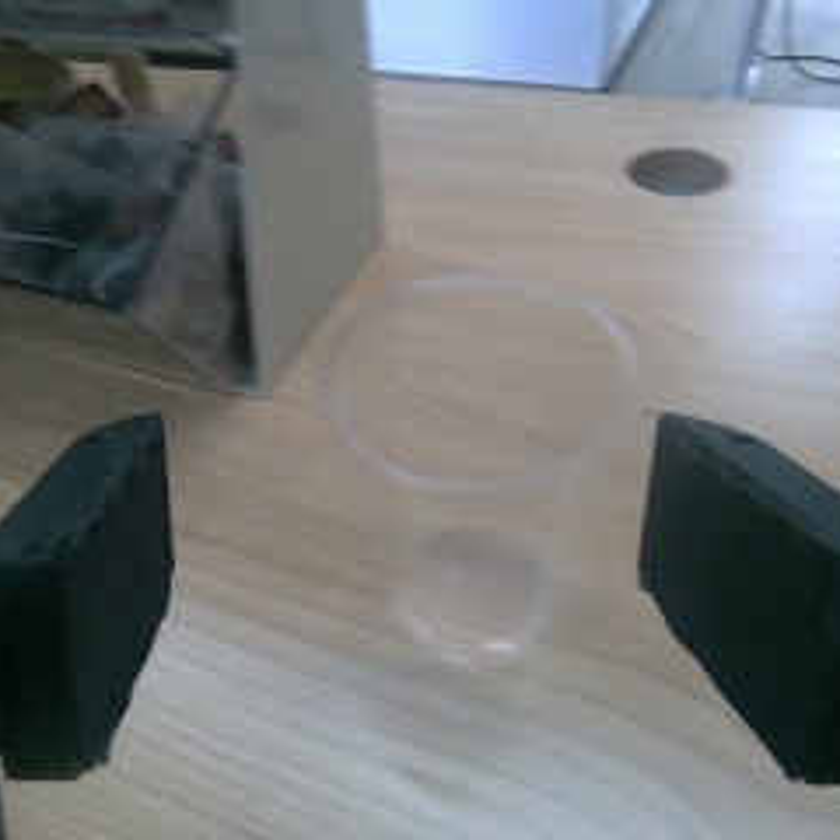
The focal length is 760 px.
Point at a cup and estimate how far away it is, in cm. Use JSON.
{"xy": [484, 369], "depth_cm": 20.1}
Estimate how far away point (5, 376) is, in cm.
33.7
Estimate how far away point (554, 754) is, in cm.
20.0
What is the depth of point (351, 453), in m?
0.16
